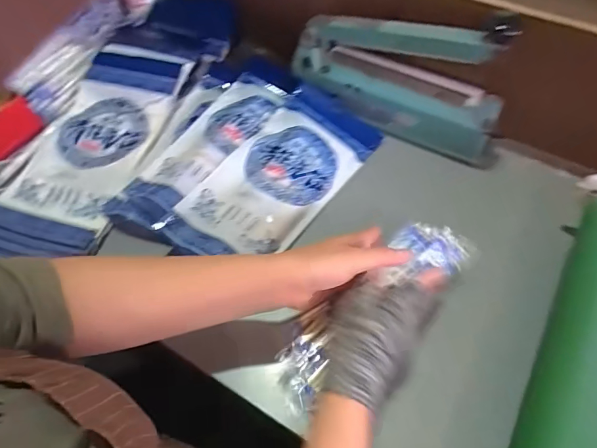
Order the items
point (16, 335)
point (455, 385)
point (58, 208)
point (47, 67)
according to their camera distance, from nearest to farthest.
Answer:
1. point (16, 335)
2. point (455, 385)
3. point (58, 208)
4. point (47, 67)

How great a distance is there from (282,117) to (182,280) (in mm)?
331

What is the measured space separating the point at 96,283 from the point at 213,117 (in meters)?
0.337

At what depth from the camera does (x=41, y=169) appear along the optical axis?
579mm

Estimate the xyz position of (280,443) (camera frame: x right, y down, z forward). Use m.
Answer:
(-0.022, 0.266, 0.513)

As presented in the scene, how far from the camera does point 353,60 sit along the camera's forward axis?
2.030 ft

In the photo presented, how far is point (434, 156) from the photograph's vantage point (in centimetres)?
61.9

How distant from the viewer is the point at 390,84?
2.002 feet

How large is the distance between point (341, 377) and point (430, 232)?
0.709ft

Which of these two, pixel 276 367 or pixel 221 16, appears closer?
pixel 276 367

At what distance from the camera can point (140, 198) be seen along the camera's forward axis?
0.512 m

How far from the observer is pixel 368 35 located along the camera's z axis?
0.577 meters

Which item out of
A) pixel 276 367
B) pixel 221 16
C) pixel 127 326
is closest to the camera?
pixel 127 326

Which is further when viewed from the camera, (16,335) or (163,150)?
(163,150)

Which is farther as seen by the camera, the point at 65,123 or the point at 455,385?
the point at 65,123

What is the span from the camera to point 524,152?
0.601 metres

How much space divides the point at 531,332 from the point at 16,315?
0.499 meters

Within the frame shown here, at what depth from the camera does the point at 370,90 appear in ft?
2.043

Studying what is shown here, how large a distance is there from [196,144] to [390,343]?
363 mm

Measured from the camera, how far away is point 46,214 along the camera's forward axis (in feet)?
1.793

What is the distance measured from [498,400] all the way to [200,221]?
0.400m

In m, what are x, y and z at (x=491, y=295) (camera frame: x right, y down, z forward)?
(0.220, 0.082, 0.481)

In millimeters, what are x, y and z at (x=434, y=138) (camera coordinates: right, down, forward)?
(195, -123, 604)
